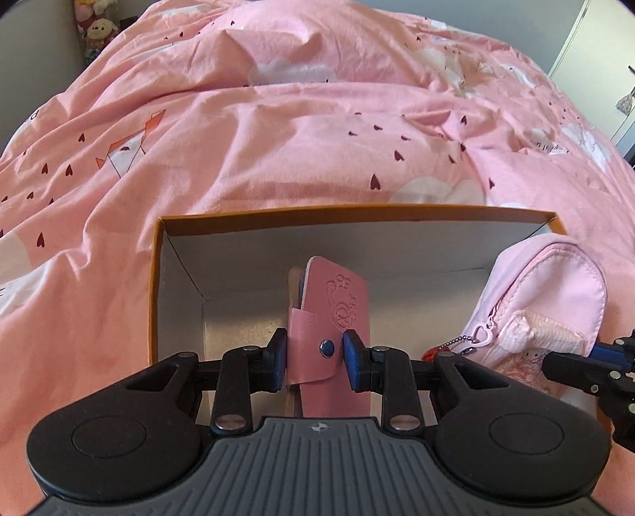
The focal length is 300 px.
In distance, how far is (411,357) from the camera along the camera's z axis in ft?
0.777

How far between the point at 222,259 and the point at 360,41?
41.6cm

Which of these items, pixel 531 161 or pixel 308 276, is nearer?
pixel 308 276

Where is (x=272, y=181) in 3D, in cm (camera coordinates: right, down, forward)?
(-4.0, -7.3, 24.7)

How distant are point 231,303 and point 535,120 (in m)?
0.729

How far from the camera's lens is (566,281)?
0.114m

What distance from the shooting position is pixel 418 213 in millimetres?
167

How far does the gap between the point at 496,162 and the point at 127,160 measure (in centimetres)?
43.0

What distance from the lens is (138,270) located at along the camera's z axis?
0.731 ft

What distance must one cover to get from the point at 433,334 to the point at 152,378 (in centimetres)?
23.4

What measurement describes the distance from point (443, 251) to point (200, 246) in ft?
0.590

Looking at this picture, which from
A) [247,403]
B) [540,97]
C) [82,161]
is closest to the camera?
[247,403]

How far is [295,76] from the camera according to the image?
0.390 meters

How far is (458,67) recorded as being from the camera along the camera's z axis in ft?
1.624

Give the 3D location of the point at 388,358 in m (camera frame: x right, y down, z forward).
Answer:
(0.024, 0.032, 0.097)

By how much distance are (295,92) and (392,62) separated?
6.68 inches

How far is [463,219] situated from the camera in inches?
7.13

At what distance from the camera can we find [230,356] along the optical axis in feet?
0.316

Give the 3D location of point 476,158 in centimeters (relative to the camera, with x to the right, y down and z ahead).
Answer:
(20.2, -13.8, 32.3)

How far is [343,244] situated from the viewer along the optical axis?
0.186m

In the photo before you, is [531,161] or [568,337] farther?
[531,161]

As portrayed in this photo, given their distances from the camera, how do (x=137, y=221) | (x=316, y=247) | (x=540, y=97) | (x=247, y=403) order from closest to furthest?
1. (x=247, y=403)
2. (x=316, y=247)
3. (x=137, y=221)
4. (x=540, y=97)

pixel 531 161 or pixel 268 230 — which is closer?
pixel 268 230
